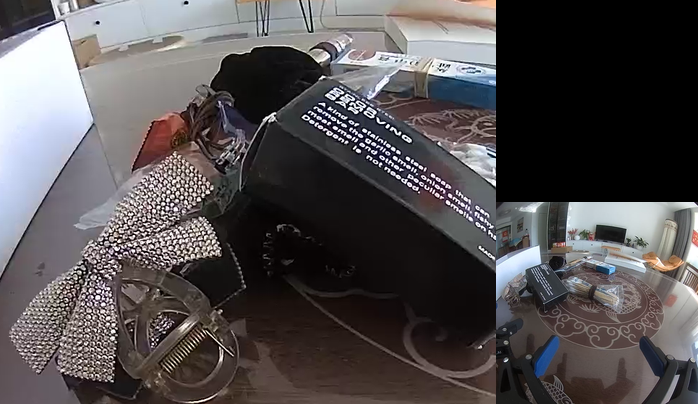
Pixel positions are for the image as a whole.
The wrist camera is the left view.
> From the camera's point of view, how much farther is pixel 115,13 than the rhinestone bow near 132,250?
a) 260.8 cm b) 160.7 cm c) 423.2 cm d) 99.0 cm
a
> Q: distance between the black box near 389,203 and the rhinestone bow near 132,250?
a) 4.1 cm b) 8.2 cm
b
> Is the black box near 389,203 or pixel 114,24 the nearer one?
a) pixel 114,24 b) the black box near 389,203
b
> Looking at this photo, is pixel 149,286 or pixel 112,107 farther from where the picture was taken?
a) pixel 149,286 b) pixel 112,107
b
> Tell me: pixel 209,341 or pixel 84,212, which is nearer the camera?
a) pixel 209,341 b) pixel 84,212
a
